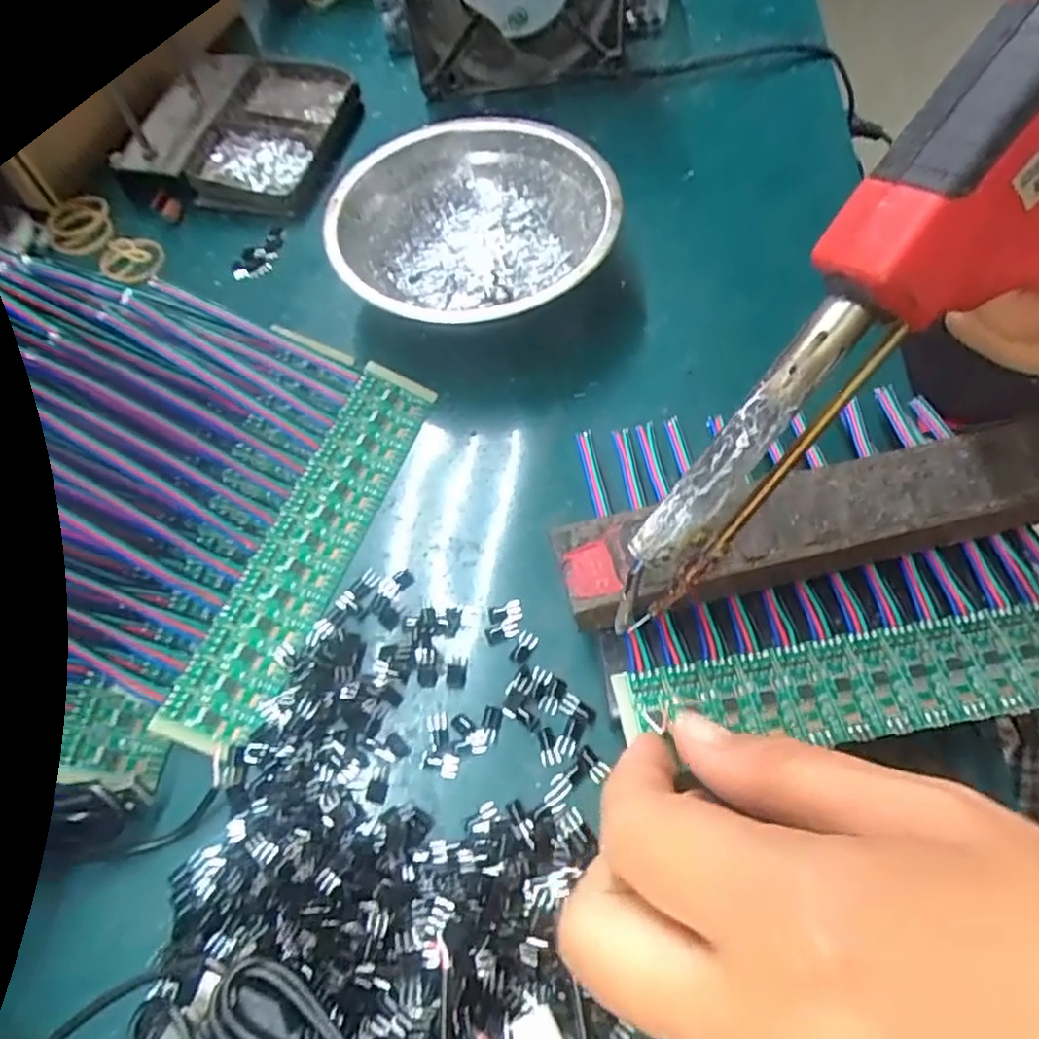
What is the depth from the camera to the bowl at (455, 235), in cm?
31.1
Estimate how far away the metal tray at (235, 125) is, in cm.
37.7
